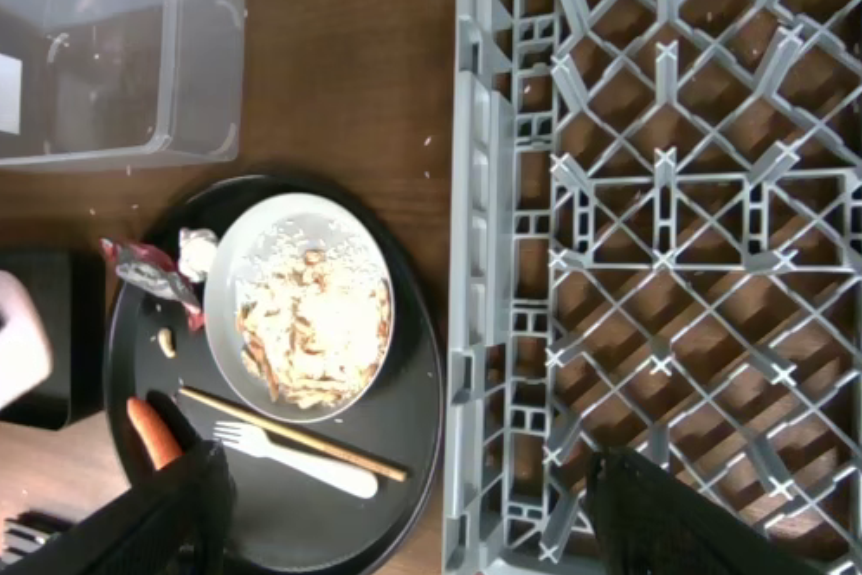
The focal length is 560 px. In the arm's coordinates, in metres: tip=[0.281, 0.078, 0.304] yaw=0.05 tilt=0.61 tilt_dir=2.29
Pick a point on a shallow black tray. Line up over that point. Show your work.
Shallow black tray: pixel (310, 534)
Going straight down, the gripper lands at: (596, 340)
Error right in the picture ~ -0.231 m
Error up in the picture ~ -0.175 m
Picture right, in the arm's axes = (cos(yaw), sin(yaw)) = (cos(0.05), sin(0.05)) = (0.999, 0.050)
Picture up, in the arm's axes = (-sin(yaw), cos(yaw)) = (-0.050, 0.999)
Move = error right * picture right + error up * picture up = -0.231 * (0.999, 0.050) + (-0.175) * (-0.050, 0.999) = (-0.222, -0.186) m
New position = tip + move = (0.281, 0.078) + (-0.222, -0.186) = (0.059, -0.108) m
Distance to move = sqrt((-0.222)**2 + (-0.186)**2) = 0.290 m
Lined up to begin with (within 0.02 m)? 0.290 >= 0.02, so no
